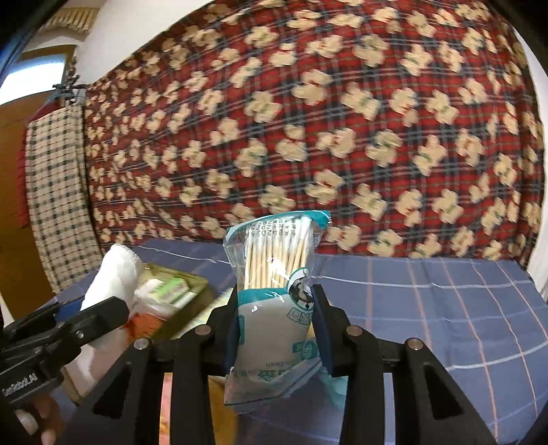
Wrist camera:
[INFO] camera depth of the point at (343, 285) (centimeters): 35.0
[INFO] the blue checked tablecloth seen at (445, 308) / the red bear-print cloth seen at (308, 120) distance (centimeters): 41.2
[INFO] distance camera to the blue checked tablecloth seen at (445, 308) (centimeters): 23.8
[INFO] the red bear-print cloth seen at (308, 120) distance from lens (centimeters): 35.8
